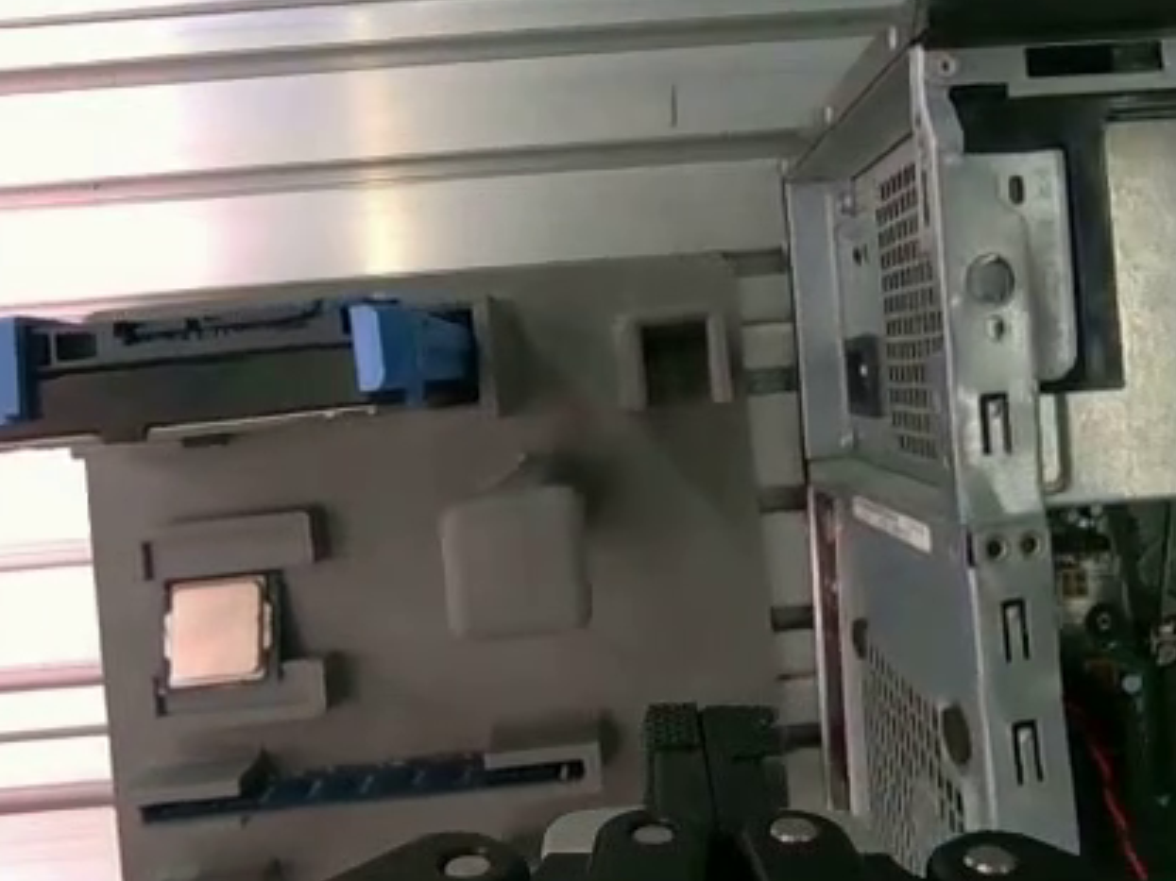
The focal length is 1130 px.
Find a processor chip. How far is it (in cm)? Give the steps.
Location: (219, 633)
Edge pixels: (165, 636), (272, 628)
Apparent size = √((272 − 165)² + (636 − 628)²) = 107 px
Physical size ≈ 3.4 cm
Distance from the camera = focal length × physical size / apparent size = 1130 × 3.4 / 107 = 35.9 cm
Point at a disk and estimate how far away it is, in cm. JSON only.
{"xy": [160, 375], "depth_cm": 22.1}
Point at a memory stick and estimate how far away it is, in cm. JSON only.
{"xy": [369, 777], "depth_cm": 35.2}
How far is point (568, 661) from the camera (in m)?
0.366
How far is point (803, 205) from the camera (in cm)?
37.2
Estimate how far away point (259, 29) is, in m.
0.381
